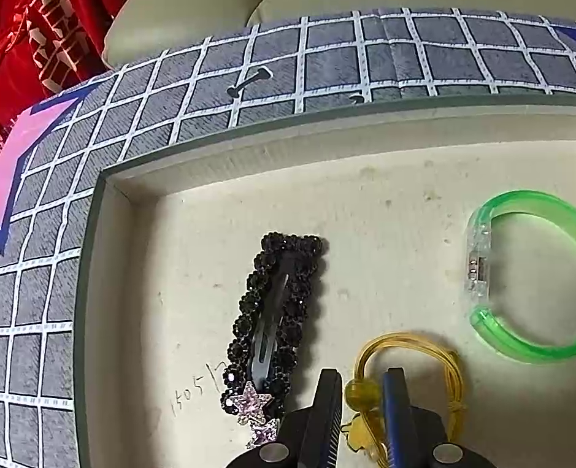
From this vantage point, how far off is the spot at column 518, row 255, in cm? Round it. Roughly 15cm.
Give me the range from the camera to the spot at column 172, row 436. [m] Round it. Close to 0.15m.
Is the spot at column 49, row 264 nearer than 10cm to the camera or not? No
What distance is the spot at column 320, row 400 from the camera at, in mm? 94mm or so.
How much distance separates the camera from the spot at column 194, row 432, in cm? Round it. Around 14cm.
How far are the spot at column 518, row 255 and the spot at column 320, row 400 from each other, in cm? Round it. ~11cm
